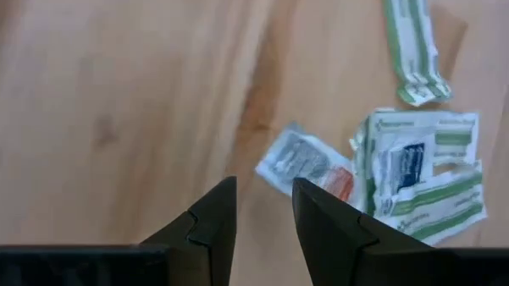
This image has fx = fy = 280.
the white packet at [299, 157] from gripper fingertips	3.1 centimeters.
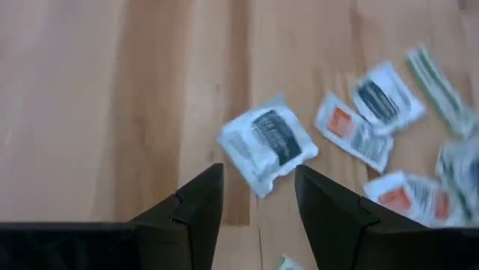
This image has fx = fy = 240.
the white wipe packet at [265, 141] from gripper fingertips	5.2 centimeters.
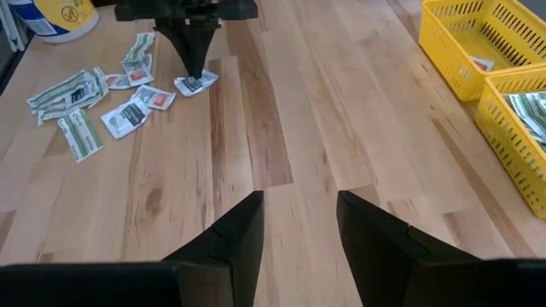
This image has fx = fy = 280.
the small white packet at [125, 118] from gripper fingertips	33.9 centimeters.
